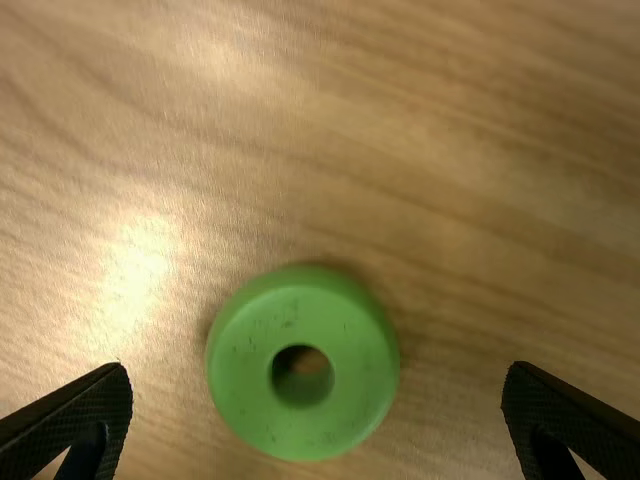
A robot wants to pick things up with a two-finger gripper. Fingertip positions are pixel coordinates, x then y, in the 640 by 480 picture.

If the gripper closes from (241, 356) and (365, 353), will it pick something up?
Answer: No

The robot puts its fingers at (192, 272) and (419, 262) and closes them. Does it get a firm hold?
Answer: No

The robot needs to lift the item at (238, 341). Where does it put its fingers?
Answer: [[178, 332], [428, 368]]

